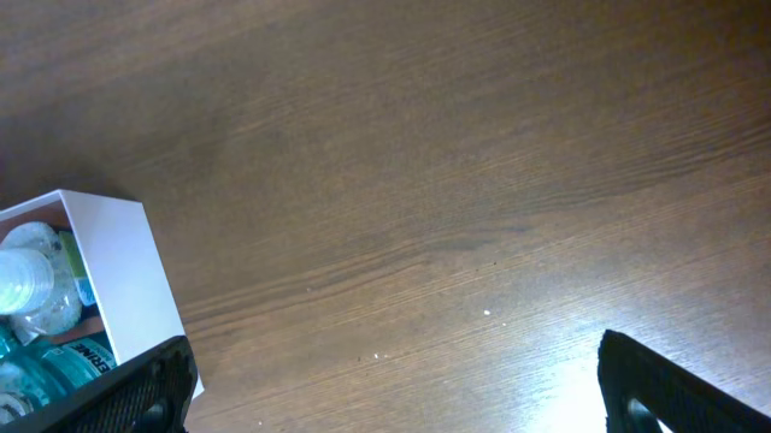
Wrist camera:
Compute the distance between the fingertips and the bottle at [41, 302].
My estimate: 28.0 centimetres.

